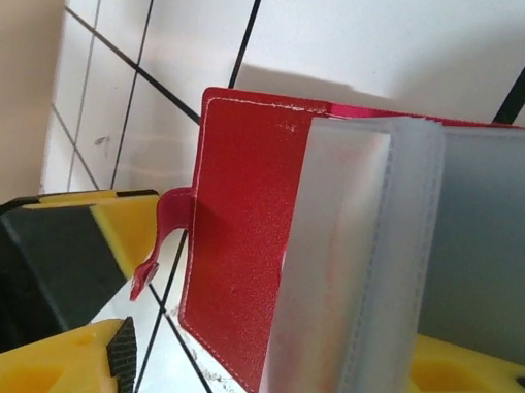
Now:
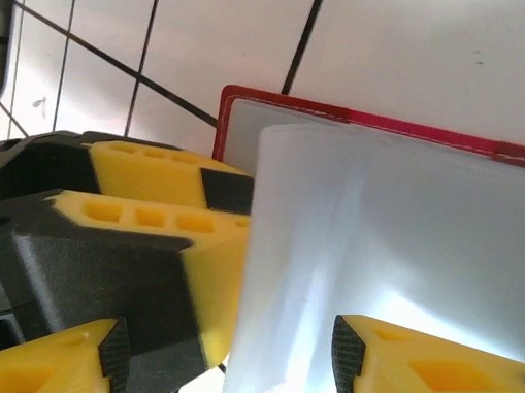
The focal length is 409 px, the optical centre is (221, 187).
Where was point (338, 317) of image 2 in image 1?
on the gripper
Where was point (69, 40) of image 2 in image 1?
[138, 74]
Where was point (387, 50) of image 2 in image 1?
out of view
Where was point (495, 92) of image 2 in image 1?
out of view
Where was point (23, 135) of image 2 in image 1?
[85, 171]
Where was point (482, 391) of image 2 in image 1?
on the gripper
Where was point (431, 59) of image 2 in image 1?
out of view
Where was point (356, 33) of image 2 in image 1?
out of view
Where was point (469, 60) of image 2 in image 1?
out of view
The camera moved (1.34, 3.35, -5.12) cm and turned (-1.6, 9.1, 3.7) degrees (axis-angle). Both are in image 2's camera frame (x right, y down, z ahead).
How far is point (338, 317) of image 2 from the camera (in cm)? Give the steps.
Match in image 1: it moves with the camera, so can't triangulate
Depth by eye ≈ 9.0 cm
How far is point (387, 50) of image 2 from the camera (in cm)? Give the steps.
Match in image 1: out of view, so can't triangulate
Depth by eye ≈ 12.6 cm
